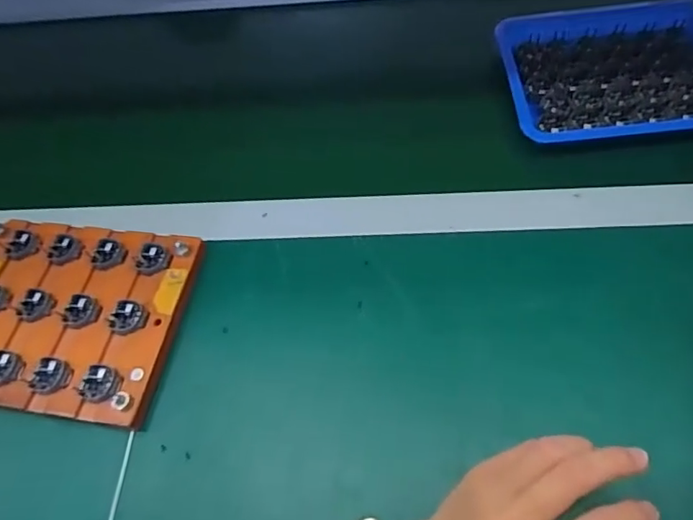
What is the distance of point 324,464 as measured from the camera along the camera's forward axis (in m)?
0.377

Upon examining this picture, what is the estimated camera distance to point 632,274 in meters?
0.413

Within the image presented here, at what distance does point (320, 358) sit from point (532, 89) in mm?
326

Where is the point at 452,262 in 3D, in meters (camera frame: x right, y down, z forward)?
(0.086, 0.001, 0.434)

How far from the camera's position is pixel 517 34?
530mm

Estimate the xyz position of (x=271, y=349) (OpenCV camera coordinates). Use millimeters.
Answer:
(-56, 67, 417)

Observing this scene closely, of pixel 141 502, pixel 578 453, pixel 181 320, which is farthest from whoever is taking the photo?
pixel 181 320

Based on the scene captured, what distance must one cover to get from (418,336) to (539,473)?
0.153 meters

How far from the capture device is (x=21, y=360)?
419mm

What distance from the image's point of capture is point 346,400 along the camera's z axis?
0.393 meters

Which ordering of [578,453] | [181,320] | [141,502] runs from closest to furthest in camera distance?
1. [578,453]
2. [141,502]
3. [181,320]

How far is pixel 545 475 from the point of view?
0.269 meters

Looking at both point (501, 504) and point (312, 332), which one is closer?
point (501, 504)

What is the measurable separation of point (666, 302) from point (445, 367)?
0.173 meters

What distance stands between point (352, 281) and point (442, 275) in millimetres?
72

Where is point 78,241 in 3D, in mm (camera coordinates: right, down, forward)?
(-223, -17, 464)

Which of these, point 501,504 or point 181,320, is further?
point 181,320

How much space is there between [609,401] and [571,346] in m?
0.045

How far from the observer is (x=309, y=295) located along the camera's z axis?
1.400 feet

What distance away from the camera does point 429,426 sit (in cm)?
38.1

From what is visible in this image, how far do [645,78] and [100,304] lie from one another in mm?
526

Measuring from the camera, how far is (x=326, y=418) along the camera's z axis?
39.0cm

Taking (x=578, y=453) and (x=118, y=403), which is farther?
(x=118, y=403)
